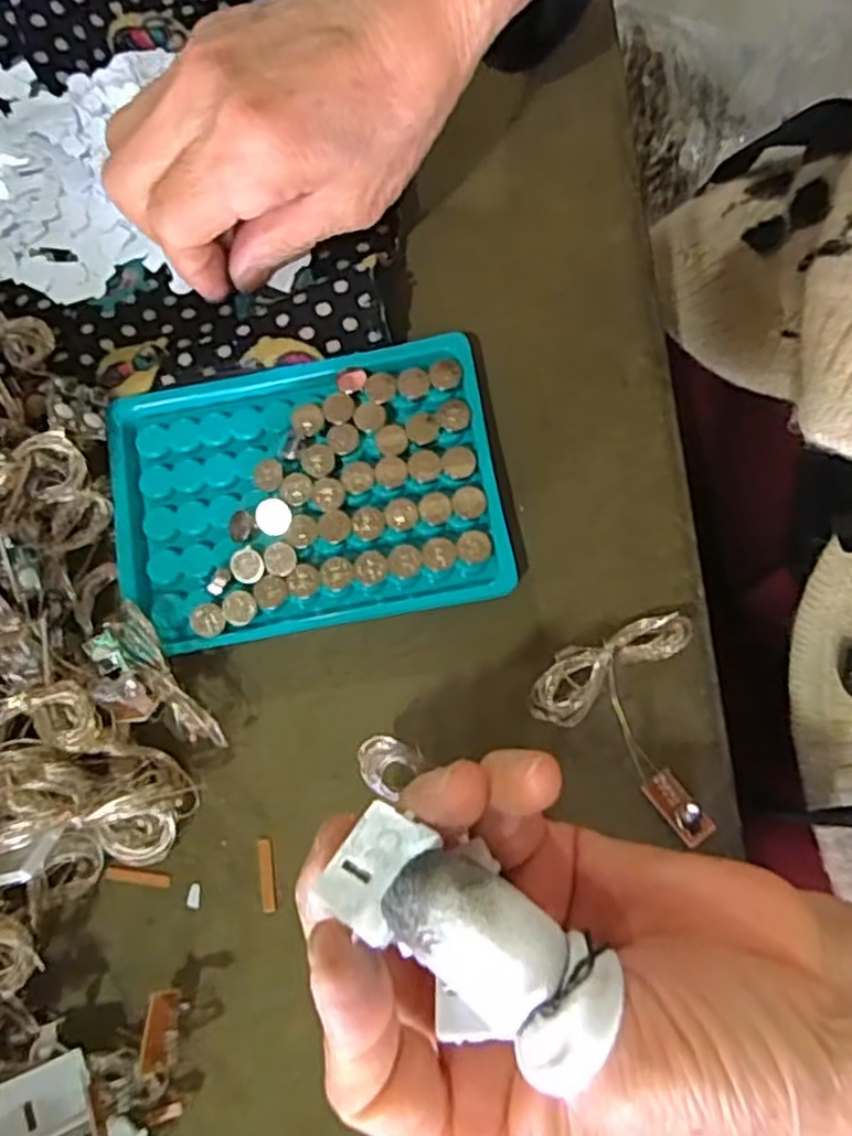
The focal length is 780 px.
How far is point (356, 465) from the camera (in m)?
0.260
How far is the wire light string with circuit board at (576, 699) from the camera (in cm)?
24.2
